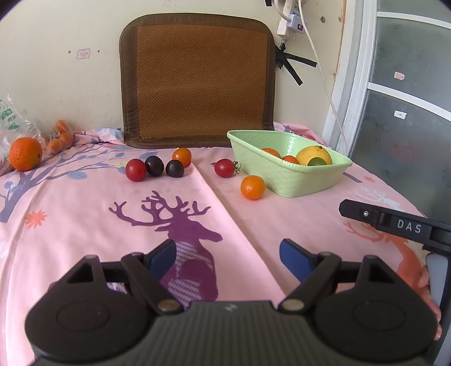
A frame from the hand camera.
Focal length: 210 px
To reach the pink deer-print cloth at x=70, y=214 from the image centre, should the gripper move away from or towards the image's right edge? Away from.
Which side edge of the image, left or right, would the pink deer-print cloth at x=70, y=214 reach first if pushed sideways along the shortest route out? Left.
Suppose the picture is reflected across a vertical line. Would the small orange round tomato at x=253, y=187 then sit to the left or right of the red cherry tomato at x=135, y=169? Left.
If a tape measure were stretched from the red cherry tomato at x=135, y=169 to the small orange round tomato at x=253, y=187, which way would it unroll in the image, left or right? Right.
